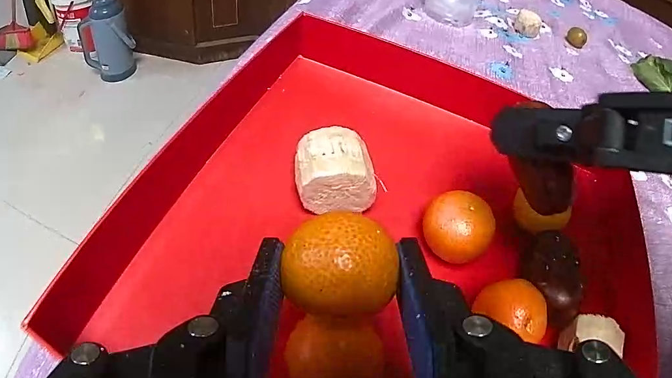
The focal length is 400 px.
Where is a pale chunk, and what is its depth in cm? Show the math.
Location: (332, 159)
Edge pixels: (294, 172), (372, 167)
Span in the image = √((372 - 294)² + (172 - 167)²) = 78 px
Actual span ≈ 3.4 cm
Distance from the camera = focal length × actual span / span in the image = 400 × 3.4 / 78 = 17.4 cm
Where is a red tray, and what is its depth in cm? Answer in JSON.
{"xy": [184, 233], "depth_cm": 16.3}
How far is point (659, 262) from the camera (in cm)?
19.3
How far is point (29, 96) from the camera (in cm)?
130.5
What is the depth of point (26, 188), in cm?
101.0
